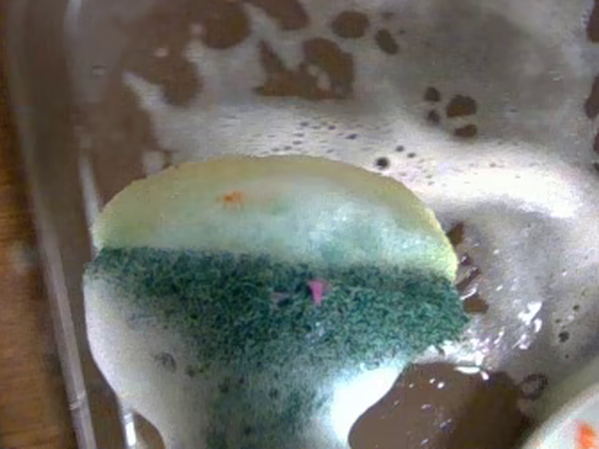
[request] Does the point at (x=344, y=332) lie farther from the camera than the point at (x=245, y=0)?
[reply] nope
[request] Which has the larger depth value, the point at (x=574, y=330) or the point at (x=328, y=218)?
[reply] point at (x=574, y=330)
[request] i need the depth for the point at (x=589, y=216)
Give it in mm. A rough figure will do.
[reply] 208
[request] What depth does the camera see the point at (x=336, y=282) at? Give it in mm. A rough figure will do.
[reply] 77
